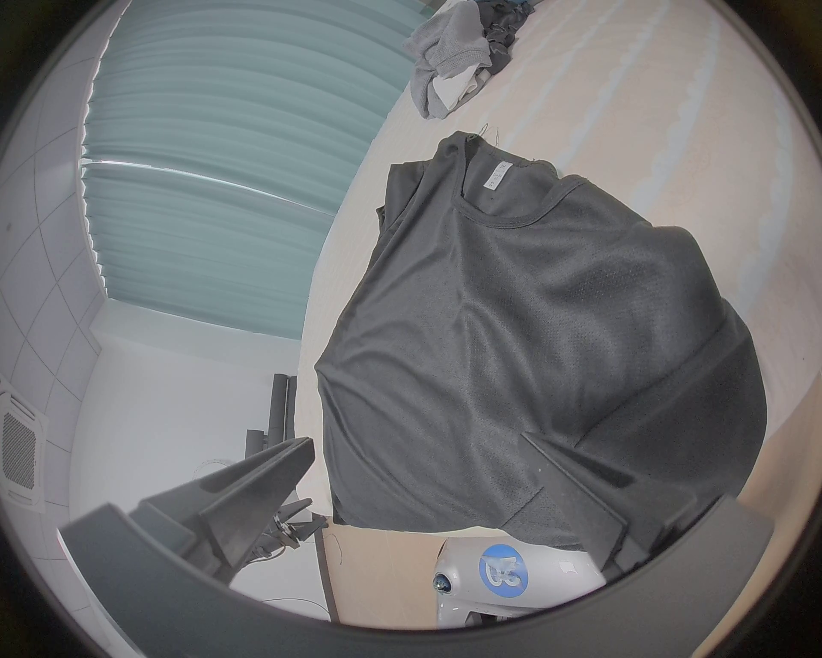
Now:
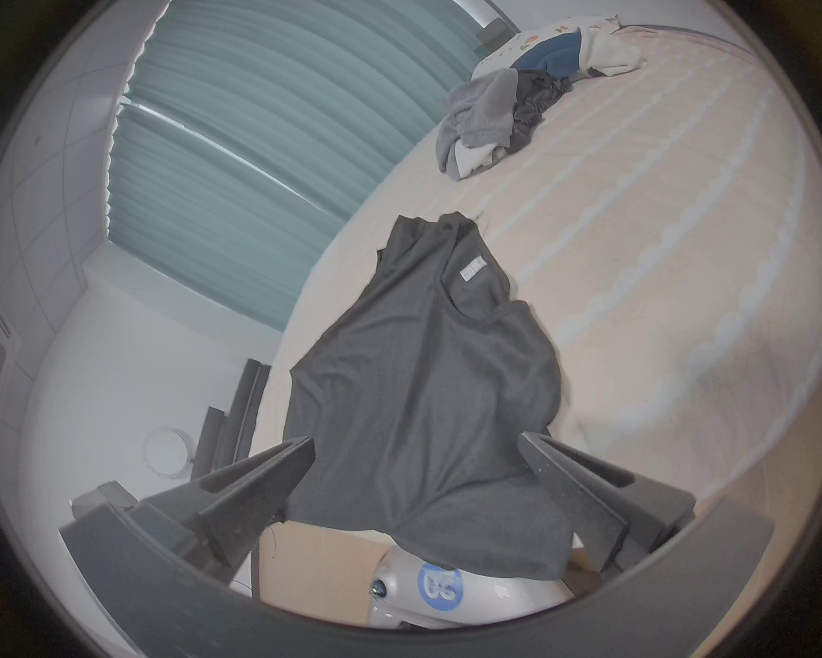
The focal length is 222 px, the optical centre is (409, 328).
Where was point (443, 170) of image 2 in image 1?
[426, 114]
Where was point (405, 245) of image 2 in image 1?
[407, 192]
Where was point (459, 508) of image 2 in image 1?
hidden
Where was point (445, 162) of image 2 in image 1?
[425, 105]
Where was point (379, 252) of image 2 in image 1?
[379, 211]
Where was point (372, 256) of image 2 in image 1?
[373, 221]
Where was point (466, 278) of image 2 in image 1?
[493, 186]
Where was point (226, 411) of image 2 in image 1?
[265, 430]
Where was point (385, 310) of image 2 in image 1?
[404, 262]
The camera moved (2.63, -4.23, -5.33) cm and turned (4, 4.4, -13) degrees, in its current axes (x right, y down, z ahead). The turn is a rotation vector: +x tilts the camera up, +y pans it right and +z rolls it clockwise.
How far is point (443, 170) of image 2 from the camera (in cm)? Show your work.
In image 1: (426, 114)
Lens distortion: too large to triangulate
Depth ≈ 43.7 cm
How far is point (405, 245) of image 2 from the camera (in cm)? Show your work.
In image 1: (407, 192)
Lens distortion: too large to triangulate
Depth ≈ 38.9 cm
